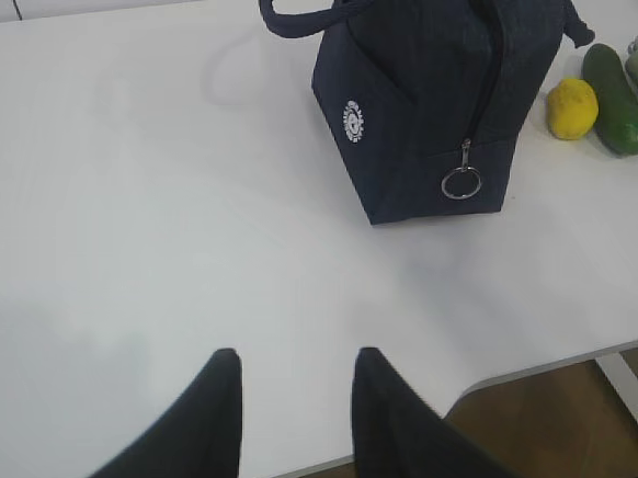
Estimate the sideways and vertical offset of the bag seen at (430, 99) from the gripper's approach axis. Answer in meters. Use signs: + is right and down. +0.086, -0.039
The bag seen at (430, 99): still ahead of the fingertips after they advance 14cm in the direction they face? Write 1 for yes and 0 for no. 1
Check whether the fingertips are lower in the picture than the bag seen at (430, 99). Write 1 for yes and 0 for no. 1
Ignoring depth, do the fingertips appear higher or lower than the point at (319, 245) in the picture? lower
